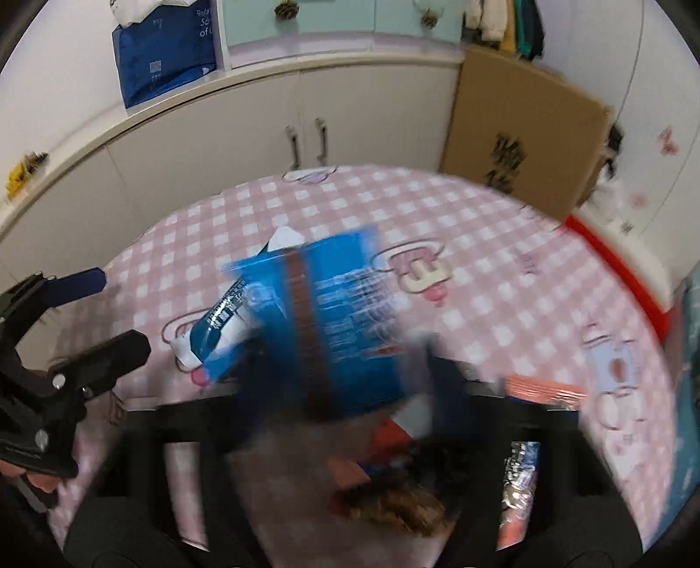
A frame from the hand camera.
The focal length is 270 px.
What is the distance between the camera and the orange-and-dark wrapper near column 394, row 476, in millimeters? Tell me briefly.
That's 89 mm.
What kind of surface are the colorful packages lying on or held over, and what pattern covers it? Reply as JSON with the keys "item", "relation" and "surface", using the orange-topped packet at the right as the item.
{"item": "orange-topped packet", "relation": "on", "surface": "table with a pink-and-white checked cover"}
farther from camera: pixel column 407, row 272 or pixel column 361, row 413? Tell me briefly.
Pixel column 407, row 272 sits farther back.
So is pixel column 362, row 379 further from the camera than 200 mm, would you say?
No
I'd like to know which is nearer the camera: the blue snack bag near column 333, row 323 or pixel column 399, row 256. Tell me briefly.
It's the blue snack bag near column 333, row 323.
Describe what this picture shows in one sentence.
A dark gripper reaches over a round table with a checked cover and several colorful packages on it, with pale cabinets and a cardboard box in the background.
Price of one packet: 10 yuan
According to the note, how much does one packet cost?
10 yuan
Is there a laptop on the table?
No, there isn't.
